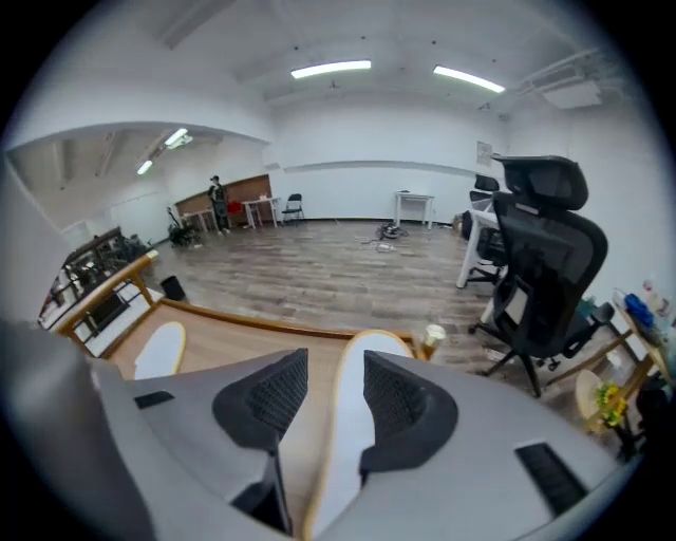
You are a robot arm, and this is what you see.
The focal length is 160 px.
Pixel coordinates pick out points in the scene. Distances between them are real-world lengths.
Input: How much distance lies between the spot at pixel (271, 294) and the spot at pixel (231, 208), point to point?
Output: ~3815 mm
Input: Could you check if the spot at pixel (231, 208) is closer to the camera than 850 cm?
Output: yes
